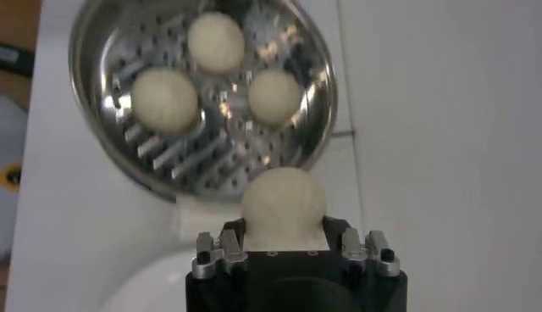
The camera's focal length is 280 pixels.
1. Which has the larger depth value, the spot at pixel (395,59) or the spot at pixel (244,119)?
The spot at pixel (395,59).
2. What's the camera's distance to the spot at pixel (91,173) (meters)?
0.44 metres.
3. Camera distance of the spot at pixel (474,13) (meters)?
0.41 metres.
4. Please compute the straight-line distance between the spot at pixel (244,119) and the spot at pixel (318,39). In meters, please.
0.15 metres.
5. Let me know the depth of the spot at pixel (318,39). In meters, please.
0.38 metres.
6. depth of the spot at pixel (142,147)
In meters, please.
0.33 metres.
